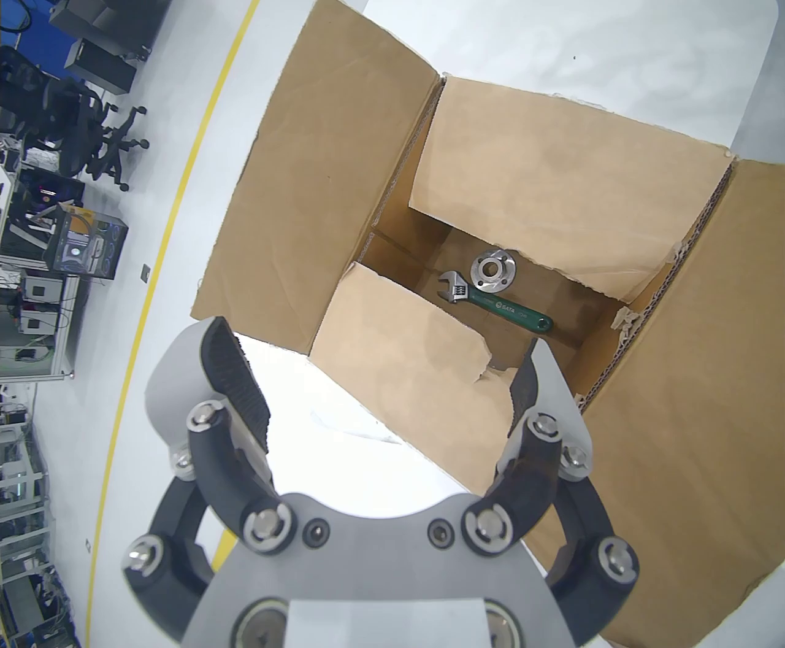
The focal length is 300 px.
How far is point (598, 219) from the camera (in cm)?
21.4
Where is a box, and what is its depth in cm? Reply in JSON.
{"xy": [382, 172], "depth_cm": 28.1}
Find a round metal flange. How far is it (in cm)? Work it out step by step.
Pixel: (492, 273)
Edges: (472, 282), (514, 260)
Size in the image = √((514 − 472)² + (282 − 260)²) = 47 px
True size ≈ 5.7 cm
Distance = focal length × true size ÷ size in the image = 300 × 5.7 ÷ 47 = 36.4 cm
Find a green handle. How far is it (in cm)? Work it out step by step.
Pixel: (522, 316)
Edges: (468, 294), (551, 328)
Size in the image = √((551 − 468)² + (328 − 294)²) = 90 px
True size ≈ 10.7 cm
Distance = focal length × true size ÷ size in the image = 300 × 10.7 ÷ 90 = 35.7 cm
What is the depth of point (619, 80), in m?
0.32
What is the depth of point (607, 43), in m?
0.33
